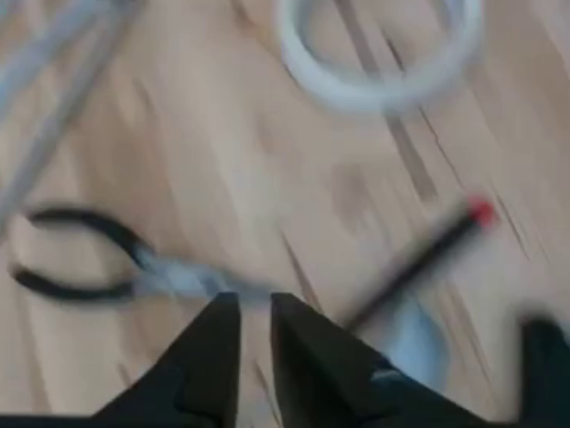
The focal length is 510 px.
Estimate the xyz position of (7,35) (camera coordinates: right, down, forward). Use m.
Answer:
(-0.181, -0.117, 0.306)

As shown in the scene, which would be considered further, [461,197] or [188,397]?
[461,197]

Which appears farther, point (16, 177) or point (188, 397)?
point (16, 177)

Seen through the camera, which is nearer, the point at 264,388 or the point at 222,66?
the point at 264,388

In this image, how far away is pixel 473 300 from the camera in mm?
254

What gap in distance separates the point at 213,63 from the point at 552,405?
234mm

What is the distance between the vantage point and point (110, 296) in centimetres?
26.2

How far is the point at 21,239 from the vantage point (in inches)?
11.01

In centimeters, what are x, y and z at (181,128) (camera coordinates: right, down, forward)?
(-5.9, -4.9, 28.4)

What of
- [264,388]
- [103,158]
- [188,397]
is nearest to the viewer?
[188,397]

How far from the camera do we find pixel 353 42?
0.282 metres

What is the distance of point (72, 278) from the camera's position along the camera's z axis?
0.895ft

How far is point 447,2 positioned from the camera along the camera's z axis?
27.7 cm

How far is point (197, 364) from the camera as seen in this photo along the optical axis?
0.069m

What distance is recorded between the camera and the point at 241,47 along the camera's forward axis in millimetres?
289

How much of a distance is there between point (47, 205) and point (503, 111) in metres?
0.253

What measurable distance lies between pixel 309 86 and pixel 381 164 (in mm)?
55

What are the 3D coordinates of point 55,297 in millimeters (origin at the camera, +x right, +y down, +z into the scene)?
(-129, 47, 266)

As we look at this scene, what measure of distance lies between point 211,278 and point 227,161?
65 mm

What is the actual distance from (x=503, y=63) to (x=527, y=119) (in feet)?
0.104

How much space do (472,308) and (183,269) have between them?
0.467 ft

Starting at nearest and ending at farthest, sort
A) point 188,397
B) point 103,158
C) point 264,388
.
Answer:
point 188,397 → point 264,388 → point 103,158

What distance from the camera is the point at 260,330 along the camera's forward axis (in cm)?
25.9
